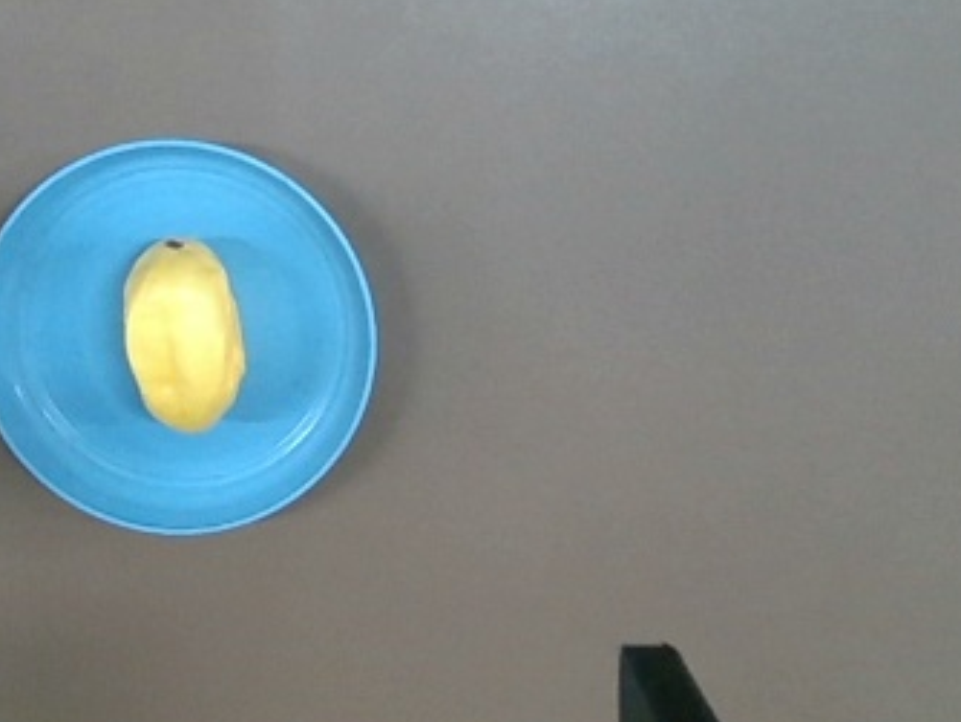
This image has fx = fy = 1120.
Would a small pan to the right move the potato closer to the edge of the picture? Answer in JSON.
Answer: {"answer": "yes"}
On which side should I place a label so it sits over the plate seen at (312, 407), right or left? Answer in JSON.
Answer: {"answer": "left"}
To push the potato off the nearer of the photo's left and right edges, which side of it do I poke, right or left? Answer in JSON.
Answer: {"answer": "right"}
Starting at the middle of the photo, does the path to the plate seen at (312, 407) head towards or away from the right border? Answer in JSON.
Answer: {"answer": "away from"}
